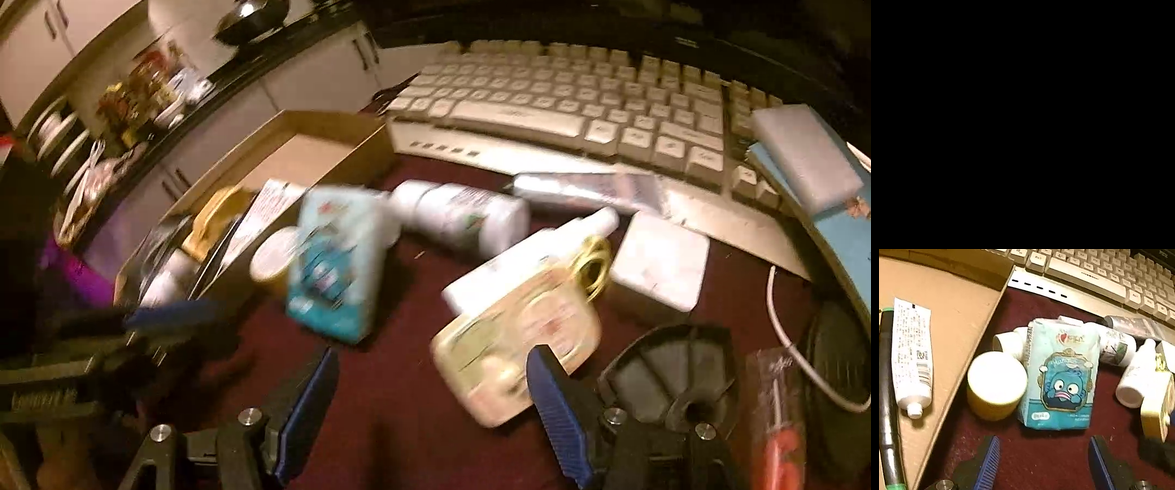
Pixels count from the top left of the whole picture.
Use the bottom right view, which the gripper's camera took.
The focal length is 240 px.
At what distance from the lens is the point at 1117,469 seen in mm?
82

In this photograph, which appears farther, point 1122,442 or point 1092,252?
point 1092,252

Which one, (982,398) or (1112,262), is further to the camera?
(1112,262)

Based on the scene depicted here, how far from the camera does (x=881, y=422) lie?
0.429 feet

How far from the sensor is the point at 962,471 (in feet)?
0.286

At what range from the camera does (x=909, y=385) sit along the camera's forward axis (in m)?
0.142

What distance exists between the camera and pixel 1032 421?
16.2cm

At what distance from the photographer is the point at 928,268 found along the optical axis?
242 mm

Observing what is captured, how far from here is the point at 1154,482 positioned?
0.571 ft

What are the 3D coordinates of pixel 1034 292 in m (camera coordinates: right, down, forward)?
(0.008, -0.087, 0.261)

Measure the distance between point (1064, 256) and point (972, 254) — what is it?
0.117m

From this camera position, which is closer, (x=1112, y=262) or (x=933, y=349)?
(x=933, y=349)

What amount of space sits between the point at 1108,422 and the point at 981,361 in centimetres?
11.9

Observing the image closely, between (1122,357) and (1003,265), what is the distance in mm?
148

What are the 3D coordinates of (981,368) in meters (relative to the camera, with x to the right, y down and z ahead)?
(-0.030, -0.001, 0.155)

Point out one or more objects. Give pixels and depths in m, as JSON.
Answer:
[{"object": "white dropper bottle", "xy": [1135, 375], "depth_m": 0.200}, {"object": "yellow jar", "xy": [997, 387], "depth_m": 0.151}, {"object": "keyboard", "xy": [1104, 258], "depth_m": 0.296}, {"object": "white tube", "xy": [913, 355], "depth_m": 0.161}, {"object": "cream case", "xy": [1156, 410], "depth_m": 0.173}, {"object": "cardboard tray", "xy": [952, 304], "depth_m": 0.220}]

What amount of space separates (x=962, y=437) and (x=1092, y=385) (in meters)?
0.101

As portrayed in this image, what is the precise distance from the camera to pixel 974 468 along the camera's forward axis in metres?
0.088
